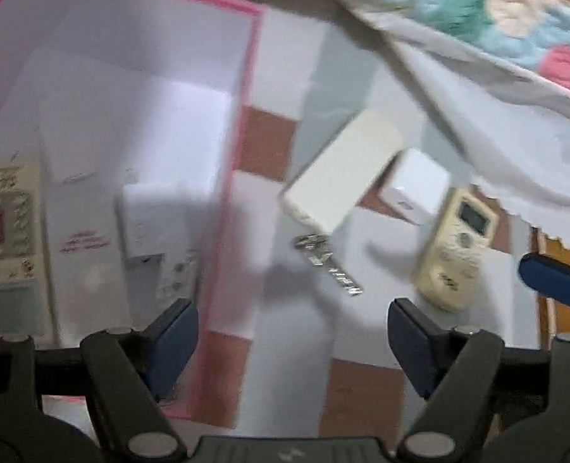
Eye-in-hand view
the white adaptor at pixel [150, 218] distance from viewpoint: 0.326 meters
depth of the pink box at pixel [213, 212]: 0.364 meters
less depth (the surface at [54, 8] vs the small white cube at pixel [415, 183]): the surface at [54, 8]
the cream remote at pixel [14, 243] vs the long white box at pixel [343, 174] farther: the long white box
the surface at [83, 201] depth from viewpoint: 0.327 meters
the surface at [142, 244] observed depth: 0.319 meters
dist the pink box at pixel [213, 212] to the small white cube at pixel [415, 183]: 0.178 meters
